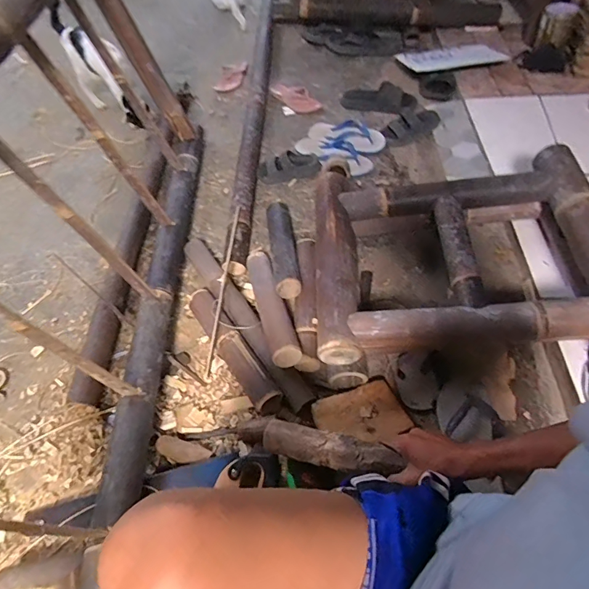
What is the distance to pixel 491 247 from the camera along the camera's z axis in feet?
3.32

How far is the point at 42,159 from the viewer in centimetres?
127.9

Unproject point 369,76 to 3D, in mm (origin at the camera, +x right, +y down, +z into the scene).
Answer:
(271, -792, 1485)

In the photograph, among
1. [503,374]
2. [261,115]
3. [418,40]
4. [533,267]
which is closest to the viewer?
[503,374]

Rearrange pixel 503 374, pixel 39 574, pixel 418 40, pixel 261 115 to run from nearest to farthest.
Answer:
1. pixel 39 574
2. pixel 503 374
3. pixel 261 115
4. pixel 418 40

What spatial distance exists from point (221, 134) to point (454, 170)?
0.75 m

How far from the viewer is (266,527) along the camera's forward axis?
1.079 ft

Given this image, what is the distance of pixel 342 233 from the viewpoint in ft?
2.95

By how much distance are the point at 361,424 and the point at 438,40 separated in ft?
4.71

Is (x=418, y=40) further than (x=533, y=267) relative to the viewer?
Yes

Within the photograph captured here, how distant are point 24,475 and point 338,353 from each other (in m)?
0.65

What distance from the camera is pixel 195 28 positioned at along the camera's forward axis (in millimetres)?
1648

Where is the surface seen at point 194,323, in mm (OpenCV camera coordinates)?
(-236, 67, 965)

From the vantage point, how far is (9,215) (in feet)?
3.93

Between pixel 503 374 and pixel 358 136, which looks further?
pixel 358 136

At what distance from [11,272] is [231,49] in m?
1.15

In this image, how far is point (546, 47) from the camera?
135.8 cm

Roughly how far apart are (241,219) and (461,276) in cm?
56.3

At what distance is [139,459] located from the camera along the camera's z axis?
28.49 inches

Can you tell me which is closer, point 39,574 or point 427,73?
point 39,574

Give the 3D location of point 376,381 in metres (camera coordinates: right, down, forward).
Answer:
(0.165, 0.175, 0.821)

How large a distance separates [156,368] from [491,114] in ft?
4.04

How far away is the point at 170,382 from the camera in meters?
0.88
